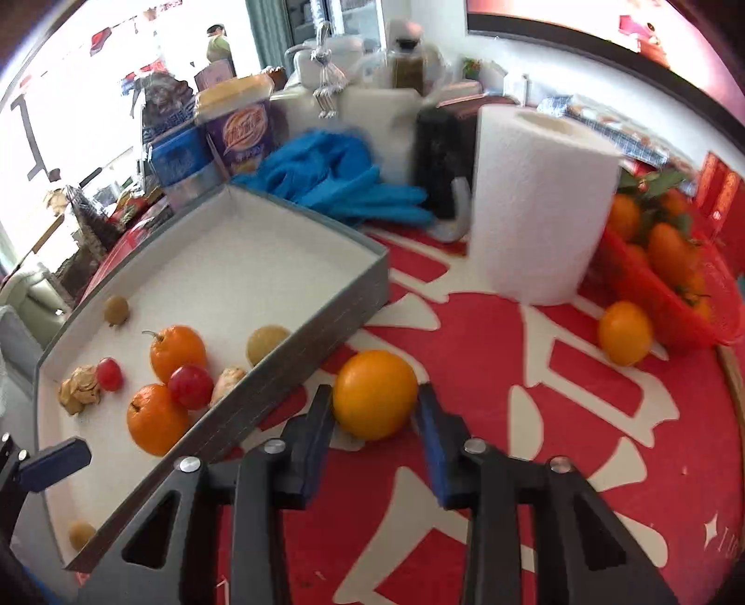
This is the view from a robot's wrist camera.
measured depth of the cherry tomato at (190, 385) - 10 centimetres
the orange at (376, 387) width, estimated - 3 centimetres
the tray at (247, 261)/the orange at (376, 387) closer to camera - The orange
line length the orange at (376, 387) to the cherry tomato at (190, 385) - 8 centimetres
